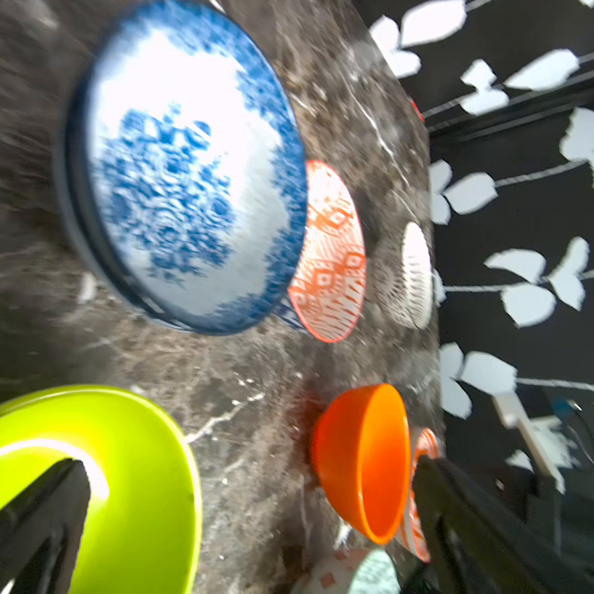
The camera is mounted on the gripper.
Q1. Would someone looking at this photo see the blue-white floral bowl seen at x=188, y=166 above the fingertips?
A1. Yes

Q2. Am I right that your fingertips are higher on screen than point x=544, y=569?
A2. Yes

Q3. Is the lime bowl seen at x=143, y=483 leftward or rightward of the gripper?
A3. Left

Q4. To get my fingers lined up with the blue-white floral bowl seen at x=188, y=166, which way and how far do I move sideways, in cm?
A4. Left by 3.2 cm

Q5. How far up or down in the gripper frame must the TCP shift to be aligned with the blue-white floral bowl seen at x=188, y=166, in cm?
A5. Up by 5.8 cm

